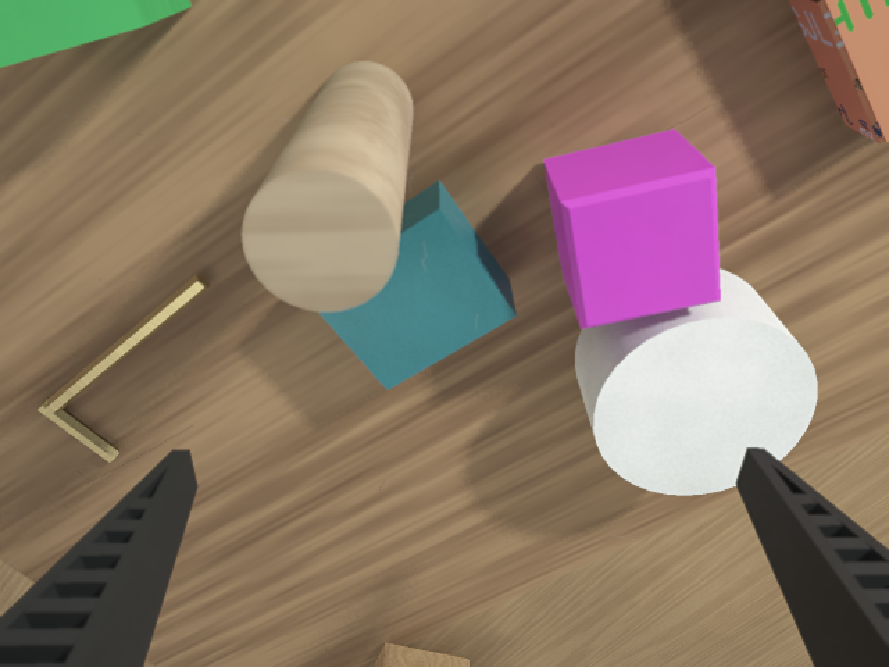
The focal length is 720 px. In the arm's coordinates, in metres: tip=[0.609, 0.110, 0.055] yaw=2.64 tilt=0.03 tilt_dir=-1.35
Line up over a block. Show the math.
Block: at (428, 293)
Going straight down, the gripper lands at: (463, 343)
Gap right in the image ≈ -0.009 m
Gap up in the image ≈ 0.014 m
Image right, in the arm's axes = (cos(yaw), sin(yaw)) = (cos(2.64), sin(2.64)) = (-0.877, 0.481)
Image up, in the arm's axes = (-sin(yaw), cos(yaw)) = (-0.481, -0.877)
Move = gap right × image right + gap up × image up = -0.009 × (-0.877, 0.481) + 0.014 × (-0.481, -0.877) = (0.001, -0.017) m
Target = tip + move = (0.609, 0.110) + (0.001, -0.017) = (0.610, 0.093) m
Distance to move = √(0.001² + (-0.017)²) = 0.017 m
Lined up before the move (within 0.02 m)? 0.017 < 0.02, so yes
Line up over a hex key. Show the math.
Hex key: at (113, 359)
Going straight down, the gripper lands at: (463, 343)
Gap right in the image ≈ -0.094 m
Gap up in the image ≈ -0.015 m
Image right, in the arm's axes = (cos(yaw), sin(yaw)) = (cos(2.64), sin(2.64)) = (-0.877, 0.481)
Image up, in the arm's axes = (-sin(yaw), cos(yaw)) = (-0.481, -0.877)
Move = gap right × image right + gap up × image up = -0.094 × (-0.877, 0.481) + (-0.015) × (-0.481, -0.877) = (0.090, -0.032) m
Target = tip + move = (0.609, 0.110) + (0.090, -0.032) = (0.699, 0.078) m
Distance to move = √(0.090² + (-0.032)²) = 0.096 m
Lined up before the move (within 0.02 m)? 0.096 ≥ 0.02, so no
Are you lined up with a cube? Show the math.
Cube: at (635, 228)
Going straight down, the gripper lands at: (463, 343)
Gap right in the image ≈ 0.033 m
Gap up in the image ≈ 0.035 m
Image right, in the arm's axes = (cos(yaw), sin(yaw)) = (cos(2.64), sin(2.64)) = (-0.877, 0.481)
Image up, in the arm's axes = (-sin(yaw), cos(yaw)) = (-0.481, -0.877)
Move = gap right × image right + gap up × image up = 0.033 × (-0.877, 0.481) + 0.035 × (-0.481, -0.877) = (-0.046, -0.015) m
Target = tip + move = (0.609, 0.110) + (-0.046, -0.015) = (0.563, 0.095) m
Distance to move = √((-0.046)² + (-0.015)²) = 0.048 m
Lined up (within 0.02 m)? 0.048 ≥ 0.02, so no
